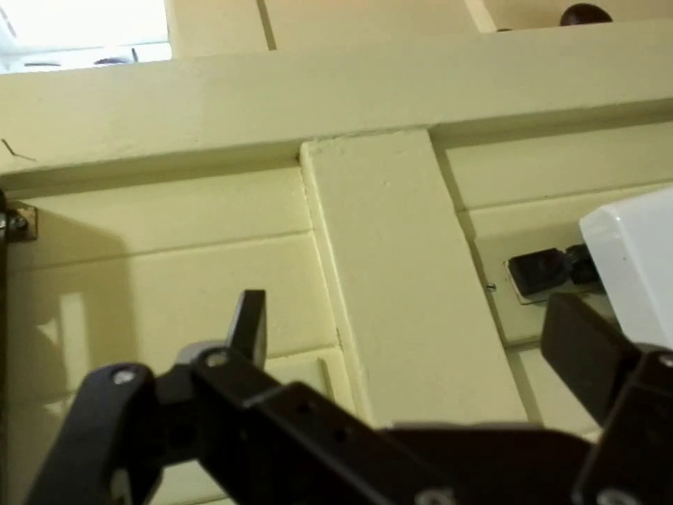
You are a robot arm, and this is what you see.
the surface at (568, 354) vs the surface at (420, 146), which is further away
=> the surface at (420, 146)
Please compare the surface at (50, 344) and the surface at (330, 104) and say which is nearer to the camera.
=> the surface at (50, 344)
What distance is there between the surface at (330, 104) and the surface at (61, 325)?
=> approx. 24.5 cm
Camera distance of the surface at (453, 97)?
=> approx. 41.6 cm
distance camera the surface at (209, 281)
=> approx. 34.1 cm
